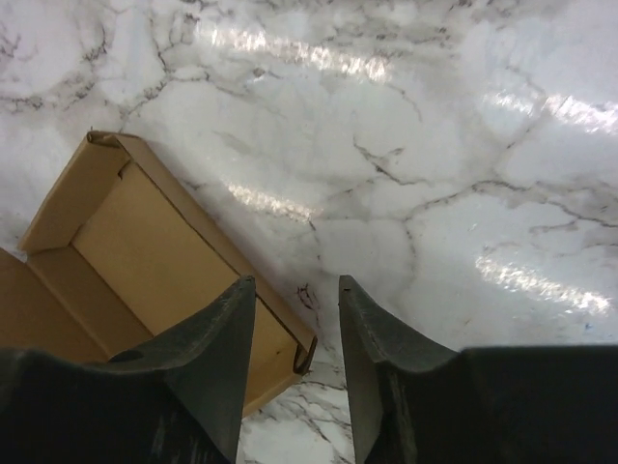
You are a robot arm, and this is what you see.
[request] Depth estimate for the point at (400, 154), please. (Unit: metres) Roughly is fine. Return JSON.
[reply] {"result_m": 0.15}
[request] Hey, which is nearer the camera, the point at (543, 108) or the point at (435, 254)? Return JSON.
[reply] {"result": "point at (543, 108)"}
[request] Check whether the distance from the camera to the point at (252, 277) exceeds 0.08 metres. Return JSON.
[reply] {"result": true}
[request] How far does the point at (328, 273) lie from the point of view of this shot in metres? Roughly is fine. Return JSON.
[reply] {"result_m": 0.17}
